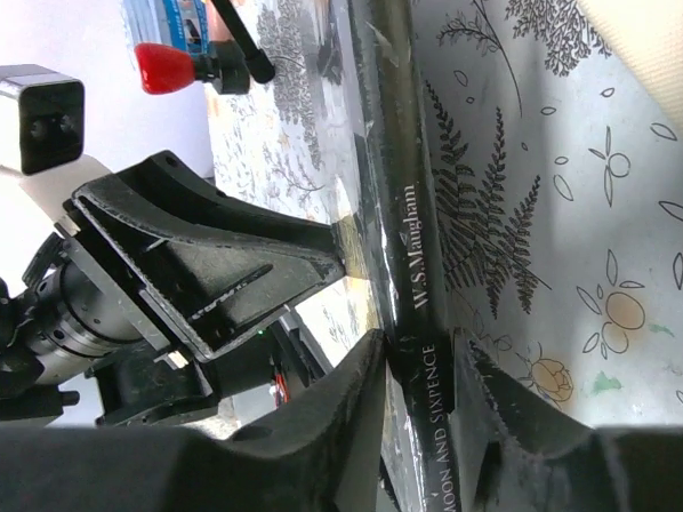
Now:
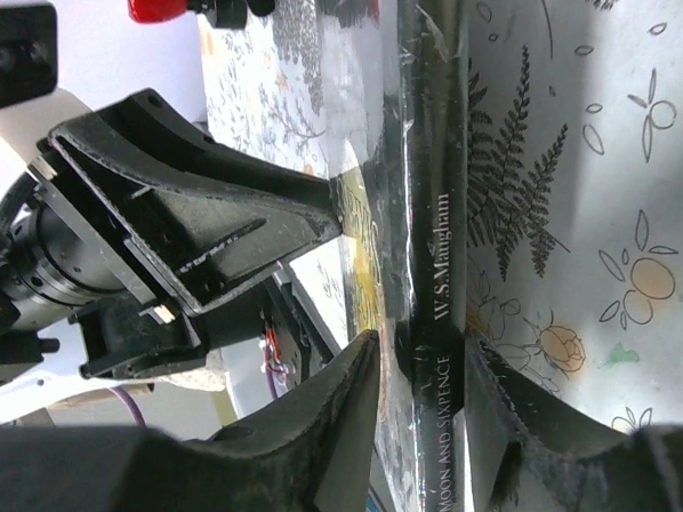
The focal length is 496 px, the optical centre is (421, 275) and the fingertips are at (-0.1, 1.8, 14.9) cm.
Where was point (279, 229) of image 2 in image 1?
[285, 273]
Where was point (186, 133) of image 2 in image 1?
[201, 189]
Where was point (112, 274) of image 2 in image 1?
[129, 324]
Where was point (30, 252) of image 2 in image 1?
[54, 307]
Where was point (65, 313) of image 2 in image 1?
[84, 366]
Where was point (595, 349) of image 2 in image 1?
[581, 378]
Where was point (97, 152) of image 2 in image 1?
[116, 209]
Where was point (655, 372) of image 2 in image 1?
[635, 397]
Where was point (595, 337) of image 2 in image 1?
[580, 367]
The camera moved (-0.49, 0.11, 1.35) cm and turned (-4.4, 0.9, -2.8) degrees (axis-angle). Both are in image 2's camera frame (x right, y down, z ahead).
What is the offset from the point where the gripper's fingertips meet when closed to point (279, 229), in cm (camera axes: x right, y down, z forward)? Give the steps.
Same point in image 1: (285, 273)
Lens distortion: small
With the camera's turn undone = (285, 273) rotated by (4.4, -0.9, 2.8) degrees = (277, 228)
Shift in x = 277 - 279 = -2 px, too small to triangulate
Depth by eye: about 23.2 cm
Right of the camera = (x - centre x) * depth / focal length = (279 - 421) * 23.2 / 496 = -6.6 cm
Down from the camera = (y - centre y) * depth / focal length = (229 - 275) * 23.2 / 496 = -2.2 cm
From the fingertips = (right, down, depth) - fingertips = (-6.6, -2.2, 23.2) - (-0.1, 1.8, 14.9) = (-6.5, -4.0, 8.3) cm
Would closing now pinch that exact spot? no
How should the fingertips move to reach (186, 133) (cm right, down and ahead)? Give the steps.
Same point in image 1: (201, 189)
Lens distortion: small
With the camera's turn undone = (201, 189) rotated by (4.4, -0.9, 2.8) degrees = (193, 137)
Shift in x = 193 - 186 = 7 px, too small to triangulate
Depth by eye: about 24.9 cm
Right of the camera = (x - centre x) * depth / focal length = (186 - 421) * 24.9 / 496 = -11.8 cm
Down from the camera = (y - centre y) * depth / focal length = (133 - 275) * 24.9 / 496 = -7.1 cm
From the fingertips = (right, down, depth) - fingertips = (-11.8, -7.1, 24.9) - (-0.1, 1.8, 14.9) = (-11.7, -8.9, 10.0) cm
Would closing now pinch that exact spot? no
